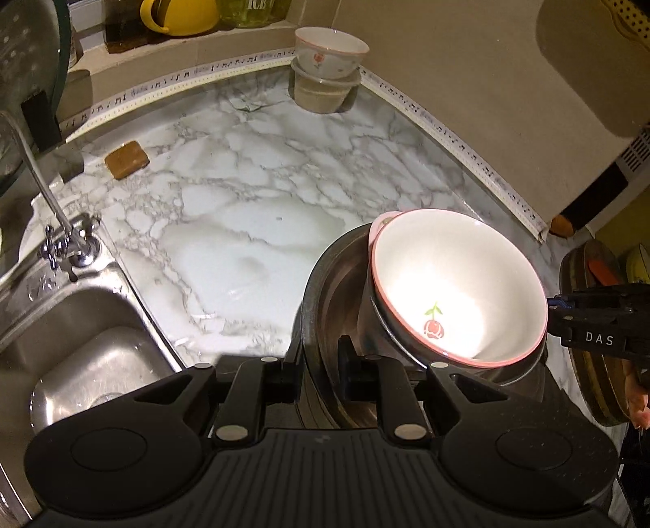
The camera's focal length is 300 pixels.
Q1. I'd like to know the distance between the steel basin seen at (325, 309) and the steel sink seen at (81, 358). (Unit: cm) A rough figure will do. Use a full sentence.
A1. In the real scene, the steel basin seen at (325, 309) and the steel sink seen at (81, 358) are separated by 38 cm, point to point.

Q2. What's the range from the camera to pixel (76, 147)? (Unit: cm) A rough figure will do. Use a full sentence.
A2. Along the camera's viewing axis, pixel (76, 147) is 26 cm out.

Q3. how far away is the steel basin seen at (325, 309) from the camera in this shot
(Unit: cm) A rough figure will do. Use a full sentence.
A3. The steel basin seen at (325, 309) sits 15 cm from the camera.

Q4. Distance of pixel (76, 147) relative to the marble counter seen at (244, 228)? (Unit: cm) A rough figure will do. Use a full sentence.
A4. The real-world distance between the marble counter seen at (244, 228) and pixel (76, 147) is approximately 25 cm.

Q5. Relative to the camera, is pixel (372, 88) farther off than pixel (185, 394)?
A5. yep

Q6. In this picture, how far from the camera is the steel sink seen at (81, 358)? (Unit: cm) A rough figure will do. Use a full sentence.
A6. The camera sees the steel sink seen at (81, 358) at a depth of 31 cm.

Q7. How far is pixel (360, 133) from pixel (372, 88)? (Unit: cm) A rough figure will do. Use a full sentence.
A7. Measured in 3D, the distance from pixel (360, 133) to pixel (372, 88) is 9 cm.

